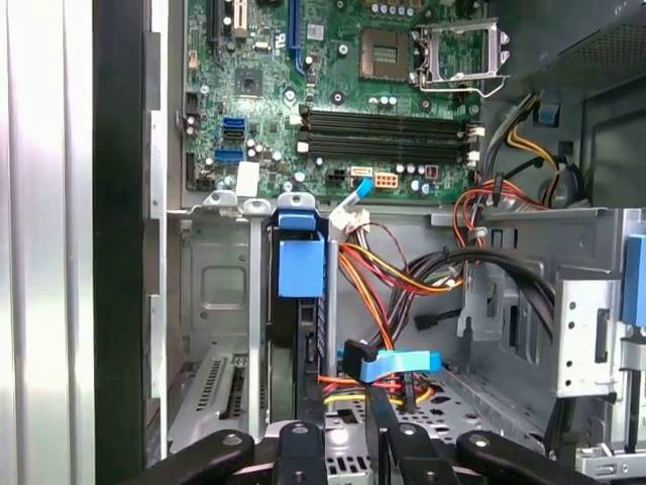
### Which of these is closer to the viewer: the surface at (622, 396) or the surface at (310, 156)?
the surface at (622, 396)

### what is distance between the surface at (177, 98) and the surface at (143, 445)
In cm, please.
23.1 centimeters

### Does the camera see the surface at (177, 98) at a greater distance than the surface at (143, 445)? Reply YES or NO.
YES

